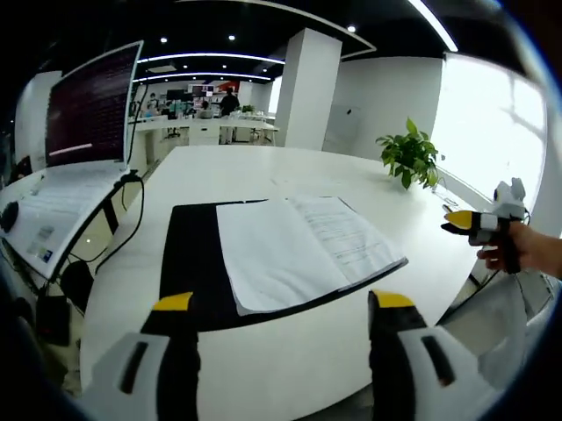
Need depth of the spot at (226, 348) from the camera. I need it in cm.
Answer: about 17.0 cm
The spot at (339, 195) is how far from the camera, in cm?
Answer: about 61.5 cm
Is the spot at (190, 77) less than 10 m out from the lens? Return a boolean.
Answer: true
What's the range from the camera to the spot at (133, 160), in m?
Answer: about 1.748 m
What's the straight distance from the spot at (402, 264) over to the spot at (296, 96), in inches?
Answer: about 111.1 in
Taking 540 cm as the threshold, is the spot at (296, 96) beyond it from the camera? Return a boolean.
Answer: false
